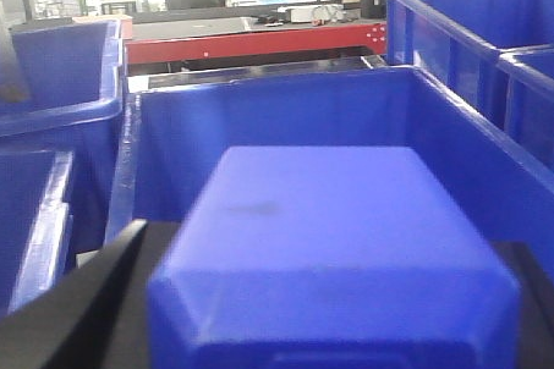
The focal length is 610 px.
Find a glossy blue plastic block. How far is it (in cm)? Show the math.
Location: (325, 290)
Endpoints: (149, 305), (517, 305)
Span in the image = 517 - 149 = 368 px
Physical span ~ 4.3 cm
Distance from the camera = focal length * physical span / span in the image = 610 * 4.3 / 368 = 7.1 cm
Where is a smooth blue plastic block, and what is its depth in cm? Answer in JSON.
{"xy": [71, 64], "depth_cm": 94.6}
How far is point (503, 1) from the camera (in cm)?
119.3
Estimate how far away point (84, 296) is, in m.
0.088
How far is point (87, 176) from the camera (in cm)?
60.1
